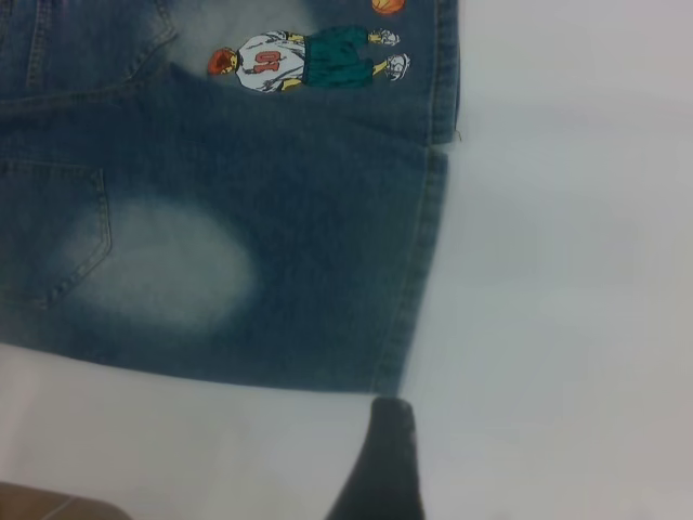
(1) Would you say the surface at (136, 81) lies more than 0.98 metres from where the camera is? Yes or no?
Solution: No
